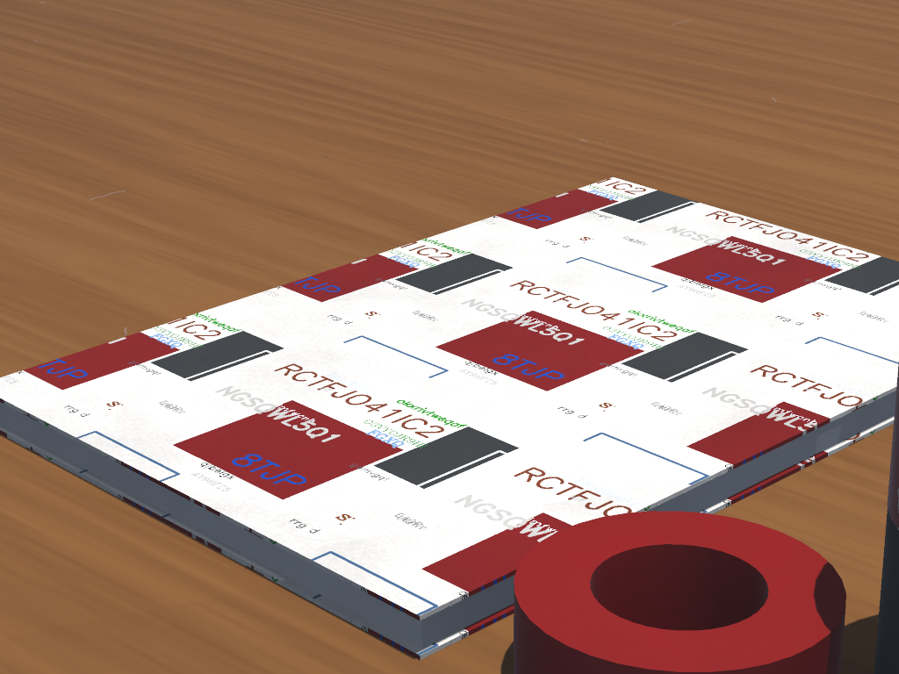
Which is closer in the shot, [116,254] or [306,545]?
[306,545]

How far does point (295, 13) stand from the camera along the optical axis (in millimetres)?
864

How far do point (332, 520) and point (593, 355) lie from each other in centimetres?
10.3

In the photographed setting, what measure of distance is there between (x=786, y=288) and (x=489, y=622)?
0.174m

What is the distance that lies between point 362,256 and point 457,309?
0.070 metres

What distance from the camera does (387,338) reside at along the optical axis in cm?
52.1

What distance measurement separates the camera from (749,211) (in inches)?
25.03

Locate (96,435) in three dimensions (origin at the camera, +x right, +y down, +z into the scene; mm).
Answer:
(-77, 22, 470)

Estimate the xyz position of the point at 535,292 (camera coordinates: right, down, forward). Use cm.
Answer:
(2.2, -1.1, 54.9)

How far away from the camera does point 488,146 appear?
2.285ft

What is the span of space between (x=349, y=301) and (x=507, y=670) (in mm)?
167

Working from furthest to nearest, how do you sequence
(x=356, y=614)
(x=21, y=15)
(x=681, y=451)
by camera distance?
(x=21, y=15), (x=681, y=451), (x=356, y=614)

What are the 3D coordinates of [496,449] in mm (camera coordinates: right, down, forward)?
(10, 24, 463)

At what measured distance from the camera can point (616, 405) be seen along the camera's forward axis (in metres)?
0.484

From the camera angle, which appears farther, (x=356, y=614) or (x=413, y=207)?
(x=413, y=207)

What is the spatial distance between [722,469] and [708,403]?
0.034 meters

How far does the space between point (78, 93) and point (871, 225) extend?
11.45 inches

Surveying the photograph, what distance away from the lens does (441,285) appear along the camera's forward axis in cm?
55.4

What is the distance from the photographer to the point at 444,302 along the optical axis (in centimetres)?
54.3

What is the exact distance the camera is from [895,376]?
498 mm

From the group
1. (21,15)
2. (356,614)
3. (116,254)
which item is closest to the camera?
(356,614)

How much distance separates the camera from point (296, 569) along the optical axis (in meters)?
0.425

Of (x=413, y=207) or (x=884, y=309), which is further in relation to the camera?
(x=413, y=207)
